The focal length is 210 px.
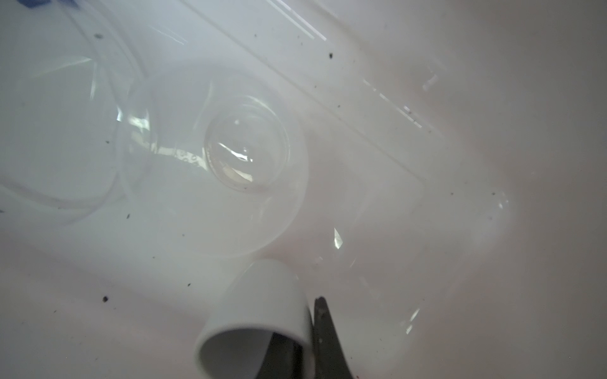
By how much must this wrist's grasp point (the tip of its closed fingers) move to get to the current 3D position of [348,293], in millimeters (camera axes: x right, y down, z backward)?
(29, 9, -36)

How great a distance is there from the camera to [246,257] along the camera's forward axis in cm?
11.9

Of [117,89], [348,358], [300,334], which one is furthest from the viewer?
[348,358]

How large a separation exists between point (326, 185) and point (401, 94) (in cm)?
5.5

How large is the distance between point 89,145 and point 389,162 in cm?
14.5

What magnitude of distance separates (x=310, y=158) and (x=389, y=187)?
0.045 m

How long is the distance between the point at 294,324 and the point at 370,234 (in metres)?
0.065

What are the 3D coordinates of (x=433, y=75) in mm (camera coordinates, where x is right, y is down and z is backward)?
(63, -51, -101)

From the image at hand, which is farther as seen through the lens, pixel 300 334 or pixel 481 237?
pixel 481 237

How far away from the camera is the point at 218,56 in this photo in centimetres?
9.3

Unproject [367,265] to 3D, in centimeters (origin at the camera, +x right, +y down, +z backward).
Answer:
(3.9, 4.2, -12.6)

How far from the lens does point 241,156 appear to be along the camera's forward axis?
10.5 centimetres

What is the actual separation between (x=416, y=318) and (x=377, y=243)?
0.061m

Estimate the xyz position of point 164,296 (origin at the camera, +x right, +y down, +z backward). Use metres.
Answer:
(-0.079, 0.057, -0.122)

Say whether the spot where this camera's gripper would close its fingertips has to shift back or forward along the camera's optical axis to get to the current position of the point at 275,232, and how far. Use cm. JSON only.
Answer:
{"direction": "forward", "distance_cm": 2.2}

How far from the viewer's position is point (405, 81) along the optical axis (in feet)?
0.329

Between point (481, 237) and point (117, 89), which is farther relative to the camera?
point (481, 237)

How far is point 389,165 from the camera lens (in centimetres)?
11.1

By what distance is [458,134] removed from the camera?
0.361 feet

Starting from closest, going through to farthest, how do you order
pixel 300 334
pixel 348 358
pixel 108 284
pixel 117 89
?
pixel 300 334, pixel 117 89, pixel 108 284, pixel 348 358

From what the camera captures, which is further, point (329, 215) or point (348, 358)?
point (348, 358)

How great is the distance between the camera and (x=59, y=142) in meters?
0.098

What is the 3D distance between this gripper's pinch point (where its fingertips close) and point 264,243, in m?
0.038

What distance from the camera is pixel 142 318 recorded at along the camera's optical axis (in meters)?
0.125

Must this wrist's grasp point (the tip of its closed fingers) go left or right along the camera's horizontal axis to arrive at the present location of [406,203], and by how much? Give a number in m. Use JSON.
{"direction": "right", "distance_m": 0.059}

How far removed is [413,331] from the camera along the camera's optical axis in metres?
0.141

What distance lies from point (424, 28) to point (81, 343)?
248 millimetres
